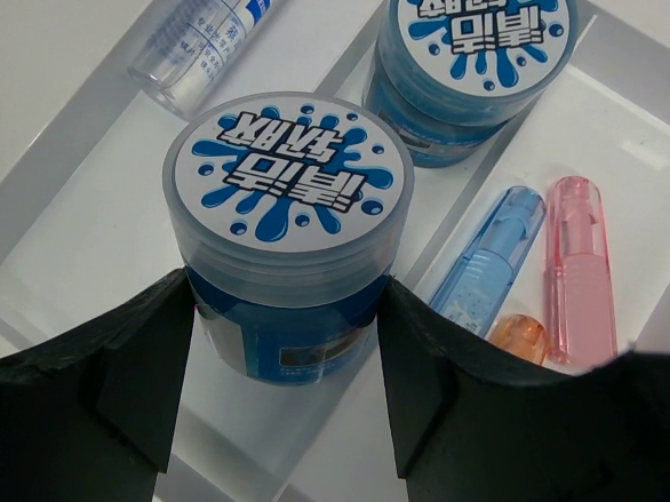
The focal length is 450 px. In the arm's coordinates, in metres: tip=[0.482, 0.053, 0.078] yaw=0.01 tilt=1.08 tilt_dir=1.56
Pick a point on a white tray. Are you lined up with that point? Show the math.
White tray: pixel (64, 242)
Where the gripper would land if lowered vertically: (285, 285)
Offset right in the picture ~ -0.103 m
Offset up in the picture ~ 0.023 m
Picture right, in the arm's axes = (cos(yaw), sin(yaw)) = (cos(0.01), sin(0.01)) = (1.000, 0.010)
Picture up, in the arm's axes = (-sin(yaw), cos(yaw)) = (-0.010, 1.000)
Move = offset right * picture right + offset up * picture up = -0.103 * (1.000, 0.010) + 0.023 * (-0.010, 1.000) = (-0.103, 0.022) m
Goal = tip + move = (0.482, 0.053) + (-0.103, 0.022) = (0.379, 0.075) m
Length of the move = sqrt((-0.103)**2 + 0.022**2) = 0.105 m
Lined up (within 0.02 m)? 0.105 >= 0.02, so no
